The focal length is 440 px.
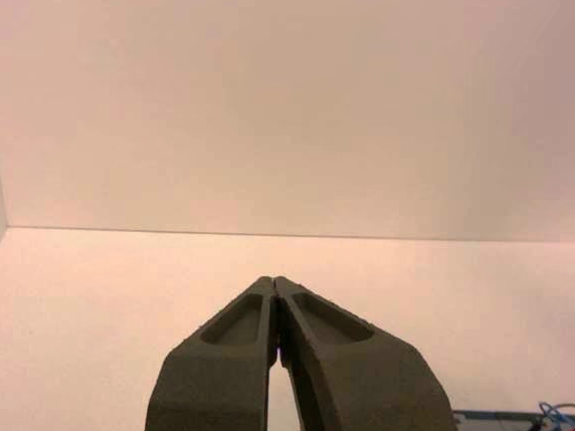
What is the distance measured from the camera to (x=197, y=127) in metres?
0.62

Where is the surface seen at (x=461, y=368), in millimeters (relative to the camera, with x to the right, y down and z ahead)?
(240, 213, 626)

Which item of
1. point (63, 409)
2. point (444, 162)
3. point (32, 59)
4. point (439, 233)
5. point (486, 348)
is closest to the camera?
point (63, 409)

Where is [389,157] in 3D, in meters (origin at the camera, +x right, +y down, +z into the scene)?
(0.162, -0.094, 0.719)

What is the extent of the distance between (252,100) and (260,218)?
0.698 ft

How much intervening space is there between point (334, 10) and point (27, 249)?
56.2 centimetres

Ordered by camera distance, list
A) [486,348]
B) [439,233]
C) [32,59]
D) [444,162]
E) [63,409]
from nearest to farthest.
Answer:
[63,409] < [32,59] < [486,348] < [444,162] < [439,233]

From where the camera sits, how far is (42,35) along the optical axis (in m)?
0.51

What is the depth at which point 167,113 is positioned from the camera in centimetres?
60.3

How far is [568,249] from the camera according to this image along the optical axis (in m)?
0.91

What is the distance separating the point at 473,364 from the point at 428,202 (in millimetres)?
281

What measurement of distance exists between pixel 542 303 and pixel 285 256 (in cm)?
43.7

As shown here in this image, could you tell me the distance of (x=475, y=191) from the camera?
799 millimetres

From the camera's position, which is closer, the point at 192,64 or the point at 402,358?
the point at 402,358

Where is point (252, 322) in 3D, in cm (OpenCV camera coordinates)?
(-0.8, 2.5, 10.2)

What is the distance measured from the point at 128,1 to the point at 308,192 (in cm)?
38.6

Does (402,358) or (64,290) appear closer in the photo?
(402,358)

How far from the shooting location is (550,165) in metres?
0.80

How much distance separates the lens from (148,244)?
0.70 m

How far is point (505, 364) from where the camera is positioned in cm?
64.7

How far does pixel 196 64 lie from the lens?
571mm

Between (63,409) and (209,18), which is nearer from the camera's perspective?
(63,409)

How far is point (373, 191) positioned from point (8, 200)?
0.59 m
